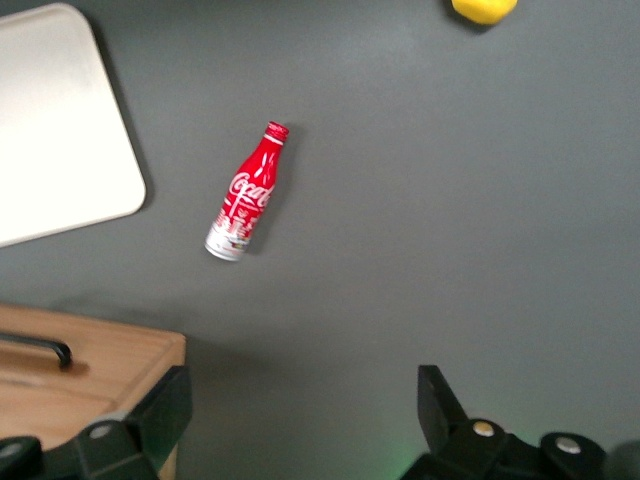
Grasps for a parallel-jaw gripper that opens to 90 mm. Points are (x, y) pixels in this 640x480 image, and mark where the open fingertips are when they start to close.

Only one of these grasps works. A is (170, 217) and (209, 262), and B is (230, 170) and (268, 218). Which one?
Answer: B

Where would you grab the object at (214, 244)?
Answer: [[227, 178], [276, 202]]

